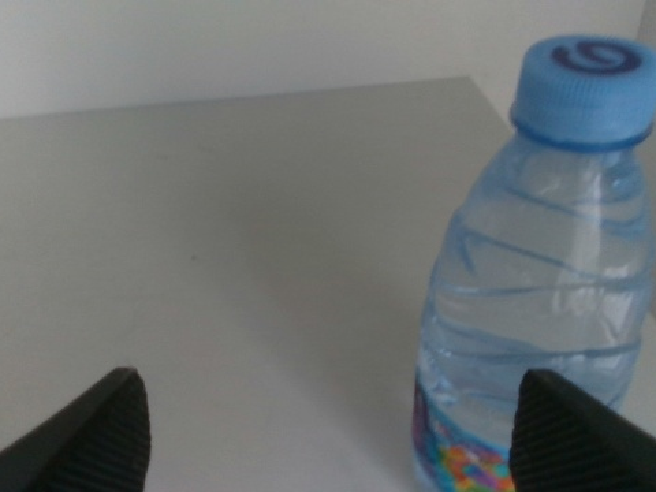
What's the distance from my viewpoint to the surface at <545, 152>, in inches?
6.2 inches

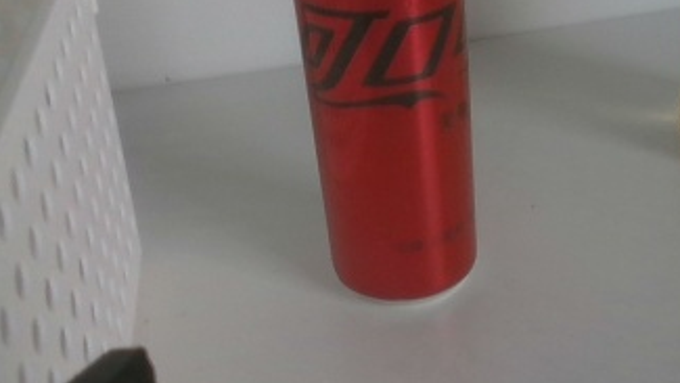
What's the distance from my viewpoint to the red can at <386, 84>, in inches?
11.6 inches

